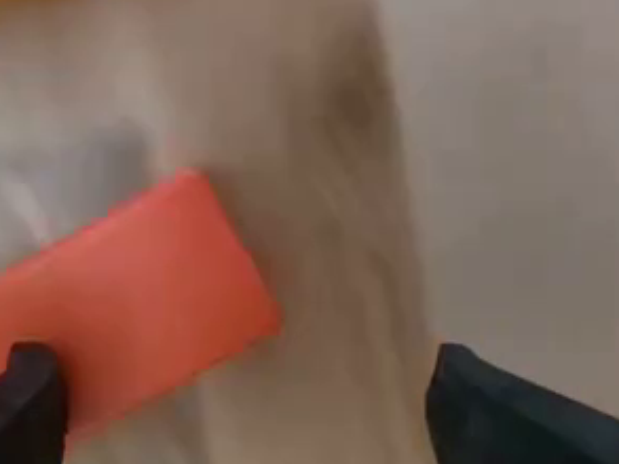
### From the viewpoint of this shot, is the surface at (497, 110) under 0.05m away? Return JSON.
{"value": false}

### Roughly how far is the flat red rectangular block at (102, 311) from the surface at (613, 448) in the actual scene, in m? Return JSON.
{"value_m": 0.064}

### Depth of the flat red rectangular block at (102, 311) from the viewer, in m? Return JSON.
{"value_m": 0.095}

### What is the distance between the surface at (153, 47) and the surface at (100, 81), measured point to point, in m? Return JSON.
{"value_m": 0.009}

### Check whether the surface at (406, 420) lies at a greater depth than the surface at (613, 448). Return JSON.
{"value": true}

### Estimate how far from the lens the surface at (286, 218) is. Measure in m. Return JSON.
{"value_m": 0.108}

